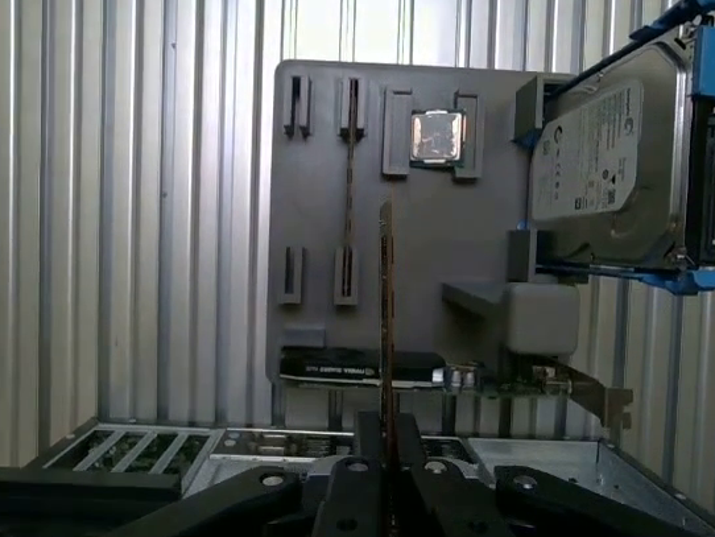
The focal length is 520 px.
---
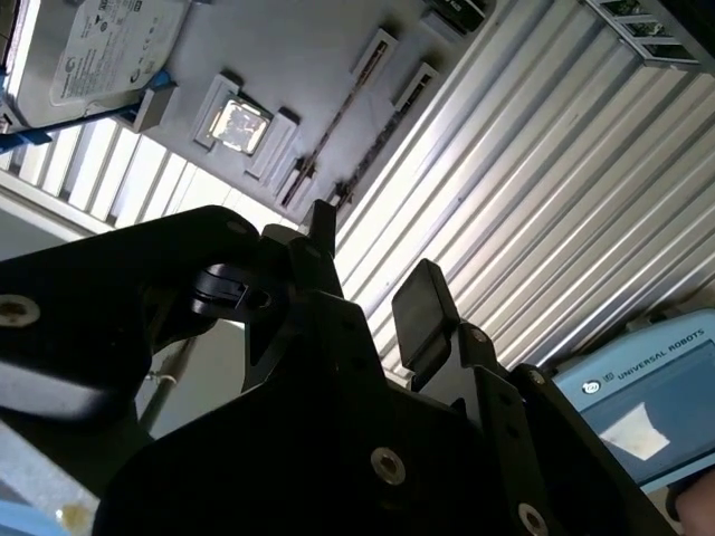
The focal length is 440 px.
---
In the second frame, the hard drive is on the left.
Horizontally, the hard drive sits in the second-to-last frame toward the right.
